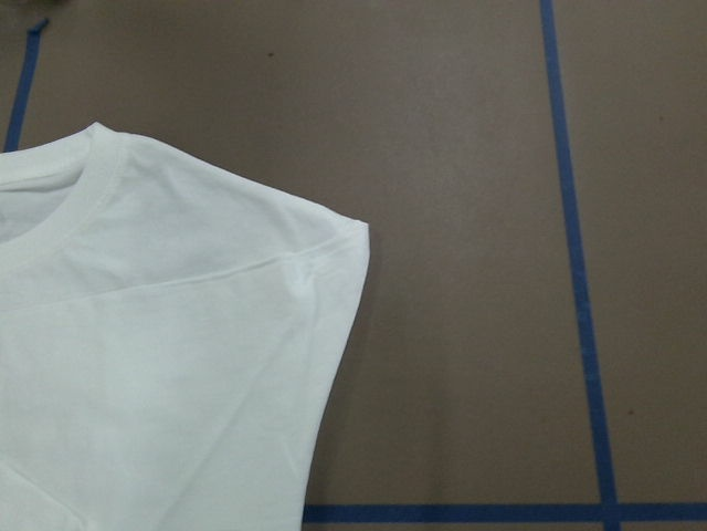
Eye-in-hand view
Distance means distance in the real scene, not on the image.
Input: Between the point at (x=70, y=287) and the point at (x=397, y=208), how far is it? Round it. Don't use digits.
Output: twenty-three centimetres
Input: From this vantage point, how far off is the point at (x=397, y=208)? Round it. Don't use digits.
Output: thirty-five centimetres
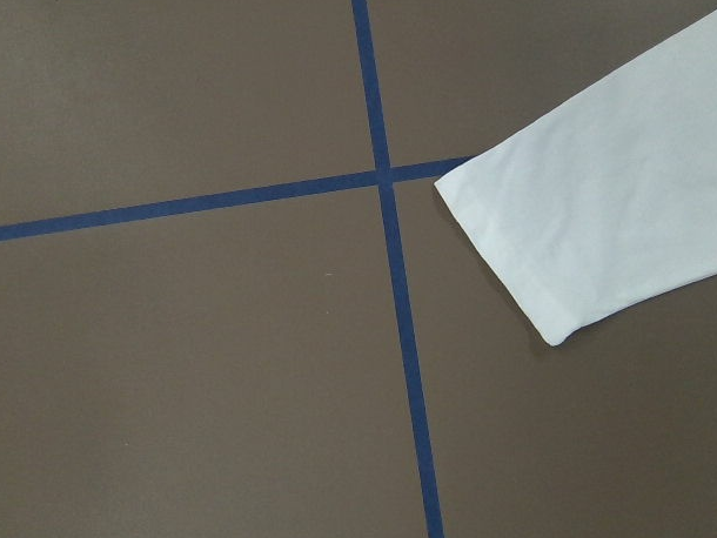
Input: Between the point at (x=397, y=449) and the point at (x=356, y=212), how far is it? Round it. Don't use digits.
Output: sixteen centimetres
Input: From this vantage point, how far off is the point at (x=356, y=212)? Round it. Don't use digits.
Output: thirty-six centimetres
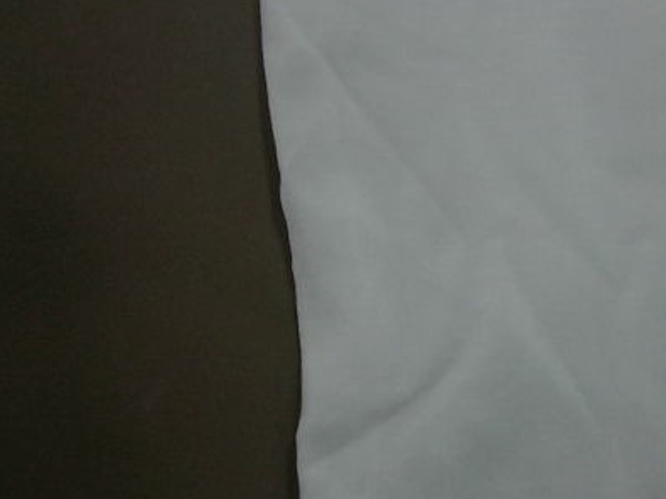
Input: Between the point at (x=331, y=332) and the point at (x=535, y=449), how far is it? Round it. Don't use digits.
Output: five centimetres
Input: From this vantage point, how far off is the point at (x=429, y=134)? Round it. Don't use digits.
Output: eighteen centimetres
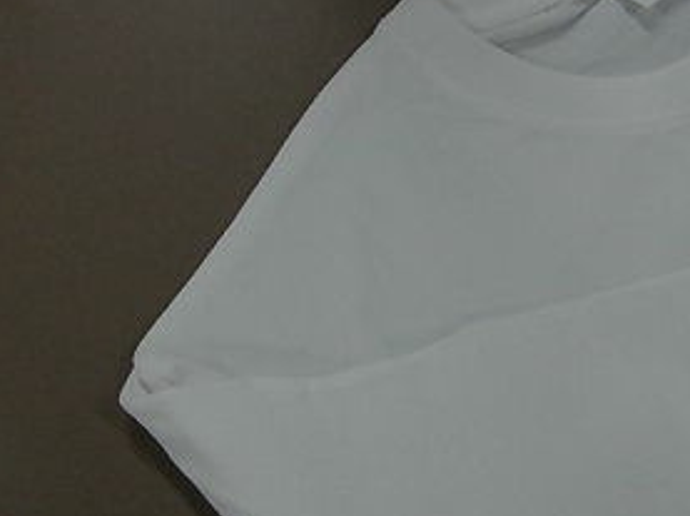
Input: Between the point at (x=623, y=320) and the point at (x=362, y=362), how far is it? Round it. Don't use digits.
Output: nine centimetres
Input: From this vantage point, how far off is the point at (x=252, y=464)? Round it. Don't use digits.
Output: thirty-nine centimetres
